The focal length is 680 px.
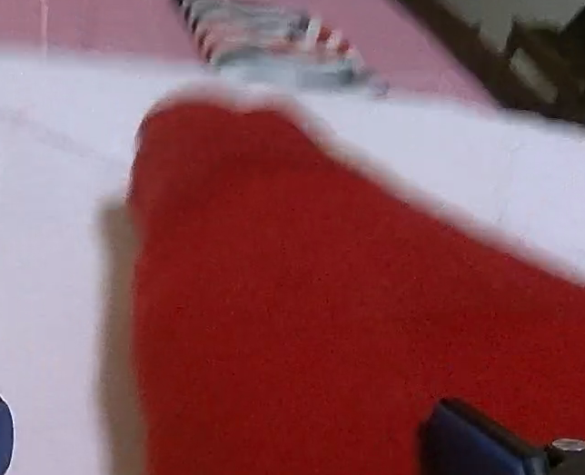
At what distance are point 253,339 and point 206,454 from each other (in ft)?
0.090

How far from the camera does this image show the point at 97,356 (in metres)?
0.189

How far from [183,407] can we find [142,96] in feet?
0.635

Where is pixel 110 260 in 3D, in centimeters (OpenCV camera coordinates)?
(-6.0, 0.7, 21.9)

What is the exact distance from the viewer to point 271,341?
144mm

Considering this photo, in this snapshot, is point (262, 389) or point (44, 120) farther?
point (44, 120)

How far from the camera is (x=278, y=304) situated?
5.89 inches

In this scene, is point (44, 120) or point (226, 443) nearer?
point (226, 443)

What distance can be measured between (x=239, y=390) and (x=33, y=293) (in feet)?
0.308

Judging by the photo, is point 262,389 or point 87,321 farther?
point 87,321

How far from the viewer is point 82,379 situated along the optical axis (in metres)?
0.182

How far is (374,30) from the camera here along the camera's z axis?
1.054m

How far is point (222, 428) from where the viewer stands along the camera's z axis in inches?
5.13

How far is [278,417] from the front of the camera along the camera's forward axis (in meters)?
0.133

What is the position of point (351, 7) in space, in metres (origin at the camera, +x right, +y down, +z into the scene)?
(0.103, -0.385, 1.100)

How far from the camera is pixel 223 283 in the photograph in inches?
5.96

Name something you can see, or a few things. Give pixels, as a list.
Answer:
- red garment [358, 323]

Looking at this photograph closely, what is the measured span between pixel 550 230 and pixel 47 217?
0.793ft
